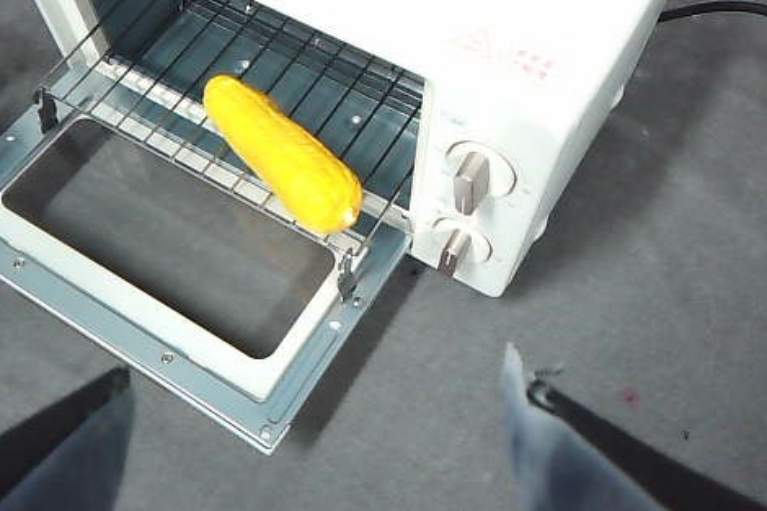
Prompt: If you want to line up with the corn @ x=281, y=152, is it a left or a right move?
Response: Left.

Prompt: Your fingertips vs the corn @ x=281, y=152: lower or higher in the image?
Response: Lower.

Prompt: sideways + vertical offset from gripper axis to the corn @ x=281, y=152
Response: Left: 2.4 cm, down: 3.2 cm.

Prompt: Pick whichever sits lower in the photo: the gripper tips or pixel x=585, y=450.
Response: Pixel x=585, y=450.

